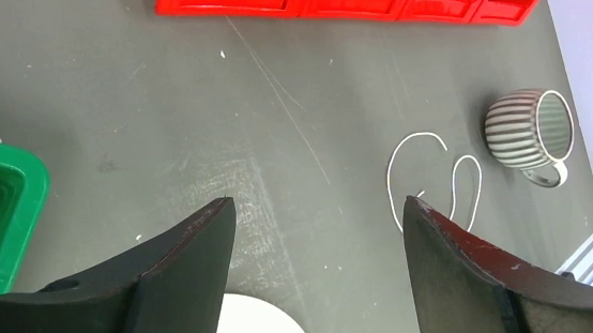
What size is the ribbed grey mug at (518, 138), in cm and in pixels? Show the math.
Actual span ≈ 10.9 cm
Edge pixels: (486, 138), (573, 138)
Span in pixels = 573 - 486 = 87 px
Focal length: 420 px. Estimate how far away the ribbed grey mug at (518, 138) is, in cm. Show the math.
Depth = focal length × actual span / span in pixels = 420 × 10.9 / 87 = 52.6 cm
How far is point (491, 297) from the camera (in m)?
0.072
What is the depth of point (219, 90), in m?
0.347
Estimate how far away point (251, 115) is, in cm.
36.1
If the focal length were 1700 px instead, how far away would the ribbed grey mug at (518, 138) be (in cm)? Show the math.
Depth = focal length × actual span / span in pixels = 1700 × 10.9 / 87 = 213.0 cm
